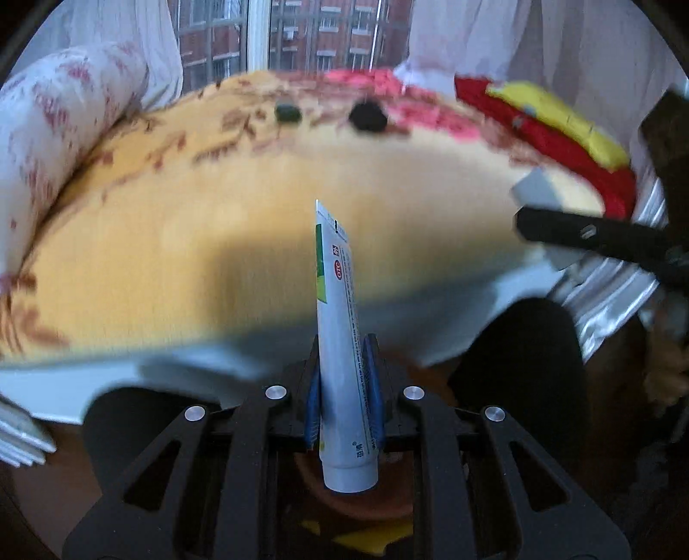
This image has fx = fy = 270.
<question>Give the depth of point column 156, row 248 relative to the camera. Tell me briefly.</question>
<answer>Depth: 142mm.</answer>
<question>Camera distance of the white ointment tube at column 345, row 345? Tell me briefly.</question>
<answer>Its depth is about 90mm.</answer>
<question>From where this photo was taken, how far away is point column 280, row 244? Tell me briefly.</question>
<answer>Point column 280, row 244 sits about 160mm away.</answer>
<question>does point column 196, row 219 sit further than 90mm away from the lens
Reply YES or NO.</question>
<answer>YES</answer>
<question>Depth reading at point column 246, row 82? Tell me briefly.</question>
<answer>490mm from the camera.</answer>
